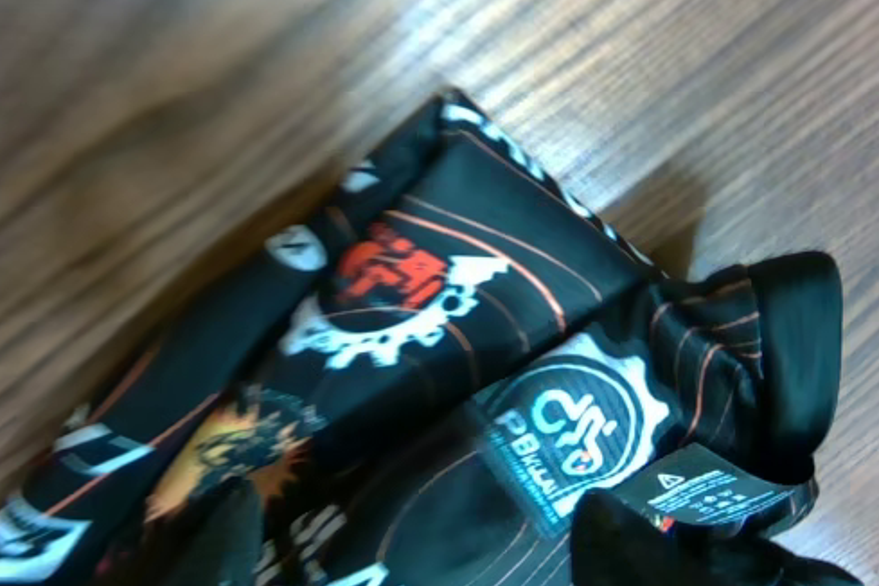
Q1. Looking down the gripper's axis, how far ahead of the tips is the orange-and-white gear-shaped logo at pixel (421, 284)? Write numbers in words.
A1. four centimetres

